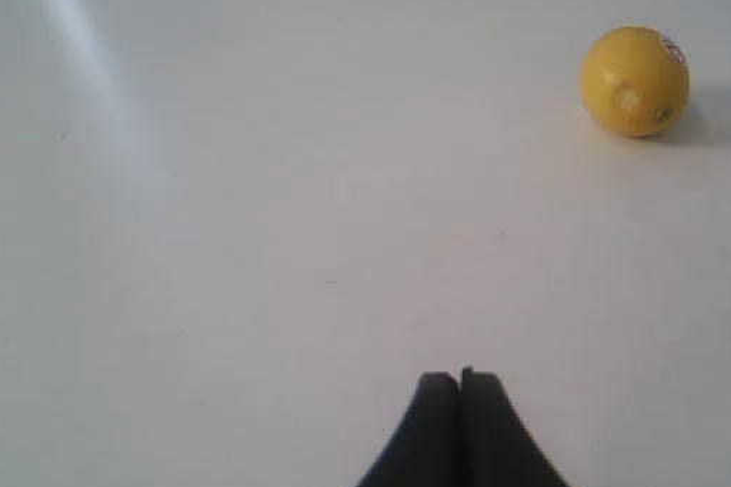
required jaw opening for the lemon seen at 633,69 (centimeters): 6
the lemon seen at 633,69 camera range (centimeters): 36
